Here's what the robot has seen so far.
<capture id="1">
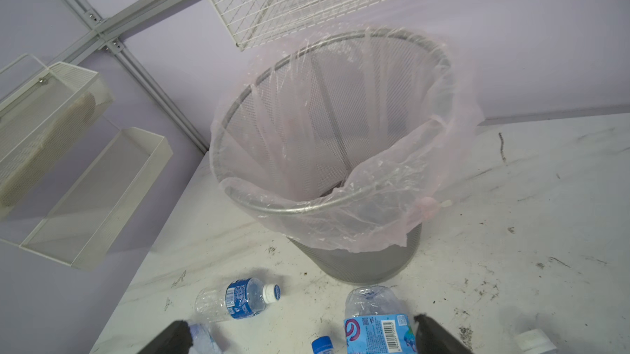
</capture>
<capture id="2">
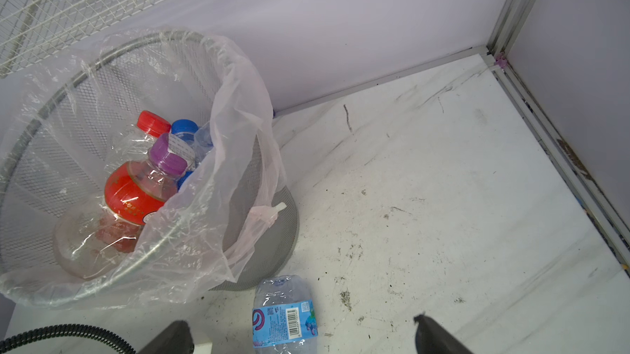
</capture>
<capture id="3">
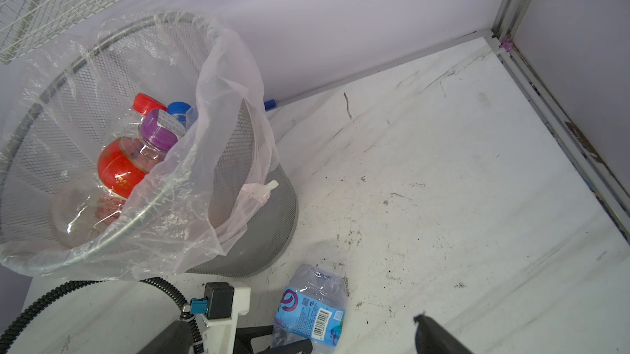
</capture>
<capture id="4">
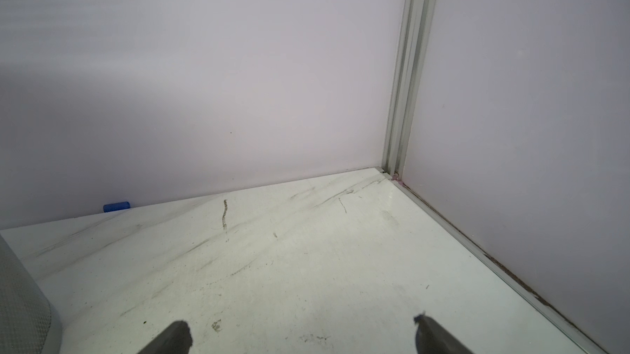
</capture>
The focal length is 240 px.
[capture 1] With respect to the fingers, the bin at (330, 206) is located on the right.
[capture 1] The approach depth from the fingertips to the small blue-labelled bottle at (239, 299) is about 23.4 centimeters.
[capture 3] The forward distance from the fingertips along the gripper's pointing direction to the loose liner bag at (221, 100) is 10.8 centimeters.
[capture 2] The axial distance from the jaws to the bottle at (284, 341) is 14.4 centimeters.
